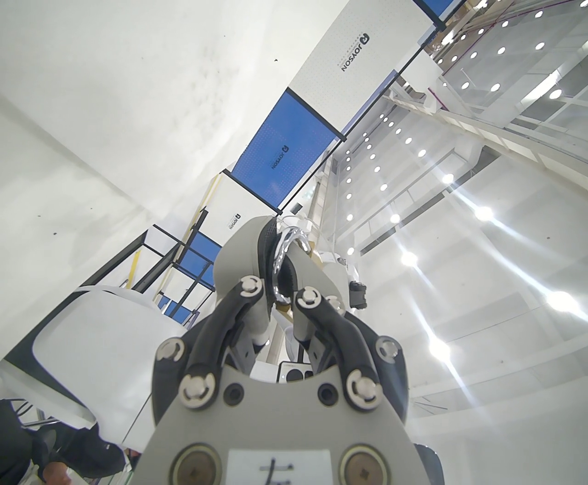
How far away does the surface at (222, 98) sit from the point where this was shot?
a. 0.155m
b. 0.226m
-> b
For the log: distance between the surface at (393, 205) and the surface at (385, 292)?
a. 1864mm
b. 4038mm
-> b
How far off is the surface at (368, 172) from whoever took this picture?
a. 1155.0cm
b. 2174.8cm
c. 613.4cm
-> a
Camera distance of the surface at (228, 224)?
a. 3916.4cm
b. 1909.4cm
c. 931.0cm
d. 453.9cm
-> d
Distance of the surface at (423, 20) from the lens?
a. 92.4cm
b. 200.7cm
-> b
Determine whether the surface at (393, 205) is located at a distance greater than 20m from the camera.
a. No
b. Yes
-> a
